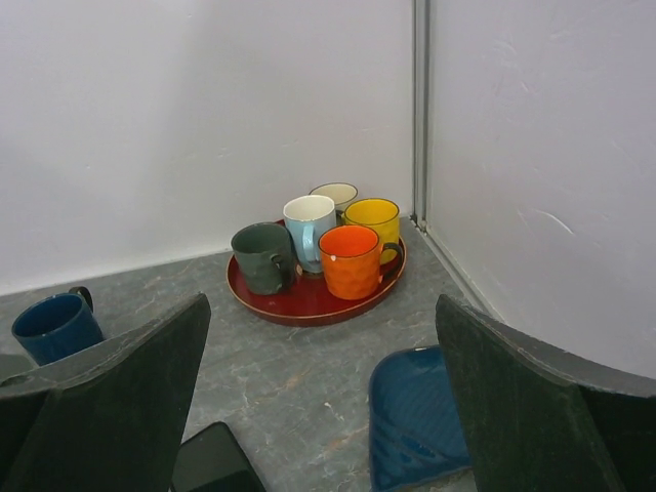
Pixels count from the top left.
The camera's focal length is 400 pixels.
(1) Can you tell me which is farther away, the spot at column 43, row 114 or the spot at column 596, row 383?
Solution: The spot at column 43, row 114.
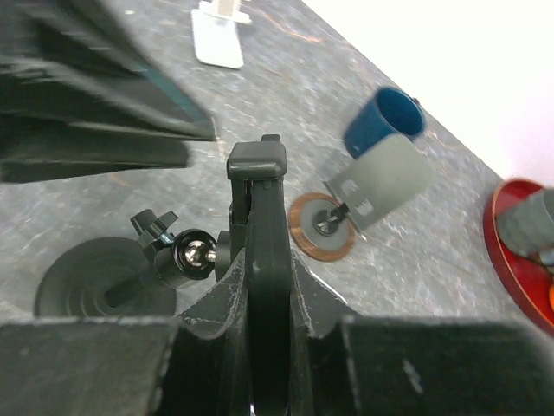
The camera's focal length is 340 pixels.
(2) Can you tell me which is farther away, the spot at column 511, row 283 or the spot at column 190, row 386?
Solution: The spot at column 511, row 283.
